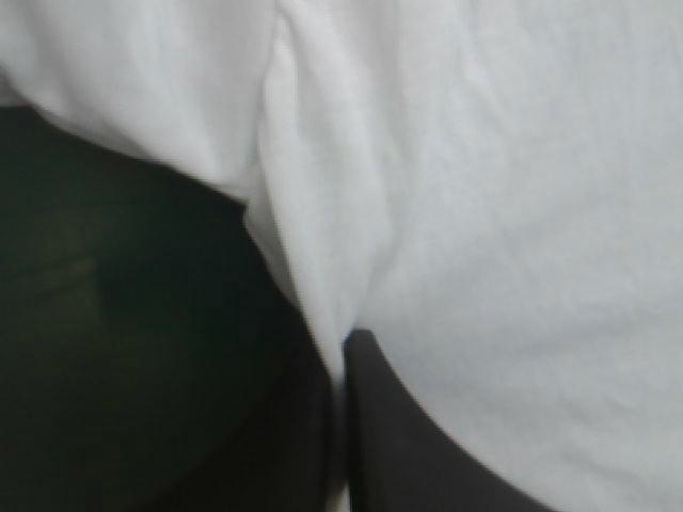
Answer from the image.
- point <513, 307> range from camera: 0.13 meters
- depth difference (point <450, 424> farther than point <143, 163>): 0.02 meters
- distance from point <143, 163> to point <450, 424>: 0.10 meters
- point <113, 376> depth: 0.12 meters
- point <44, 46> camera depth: 0.10 meters
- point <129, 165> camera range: 0.11 meters
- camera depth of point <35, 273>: 0.12 meters
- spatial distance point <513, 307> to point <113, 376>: 0.10 meters
